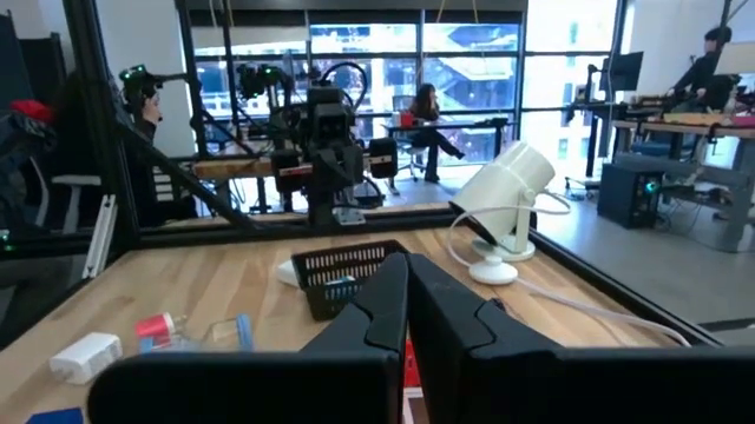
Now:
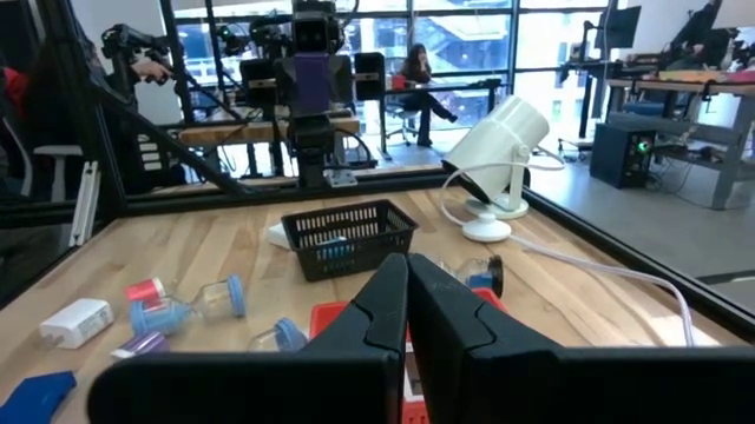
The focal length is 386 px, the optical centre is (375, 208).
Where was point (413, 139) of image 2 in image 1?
[420, 175]
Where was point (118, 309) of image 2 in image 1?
[128, 344]
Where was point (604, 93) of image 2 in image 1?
[610, 134]
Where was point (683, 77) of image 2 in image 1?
[688, 119]
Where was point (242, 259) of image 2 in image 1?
[250, 296]
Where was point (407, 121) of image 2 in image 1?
[415, 157]
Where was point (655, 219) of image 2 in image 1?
[665, 260]
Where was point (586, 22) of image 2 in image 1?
[591, 66]
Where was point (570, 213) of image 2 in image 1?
[577, 258]
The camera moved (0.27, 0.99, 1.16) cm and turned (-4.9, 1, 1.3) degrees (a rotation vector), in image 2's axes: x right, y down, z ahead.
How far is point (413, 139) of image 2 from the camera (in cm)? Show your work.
Match in image 1: (420, 175)
Lens distortion: small
Corrected for the turn = (420, 175) rotated by (4.9, -1, -1.3) degrees = (413, 141)
Disparity in y = 141 - 139 = 2 px, too small to triangulate
Estimated depth ≈ 383.9 cm
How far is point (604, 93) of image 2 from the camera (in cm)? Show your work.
Match in image 1: (610, 134)
Lens distortion: small
Corrected for the turn = (610, 134) rotated by (4.9, -1, -1.3) degrees = (604, 95)
Disparity in y = 95 - 93 = 2 px, too small to triangulate
Estimated depth ≈ 359.8 cm
